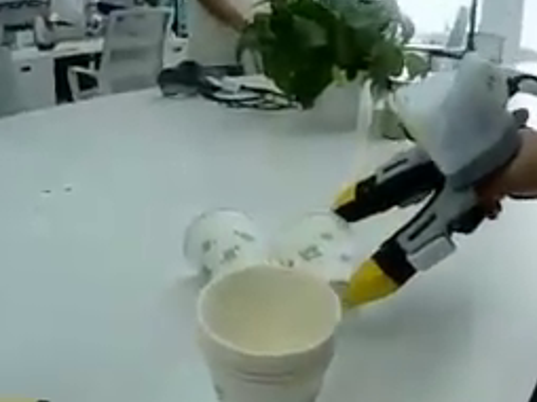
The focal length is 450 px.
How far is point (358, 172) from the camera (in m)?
0.712
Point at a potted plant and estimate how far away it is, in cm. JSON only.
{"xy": [326, 47], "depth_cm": 83.0}
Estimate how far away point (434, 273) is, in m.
0.447
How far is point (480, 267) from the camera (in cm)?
46.3
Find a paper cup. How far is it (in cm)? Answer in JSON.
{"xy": [311, 246], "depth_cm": 37.0}
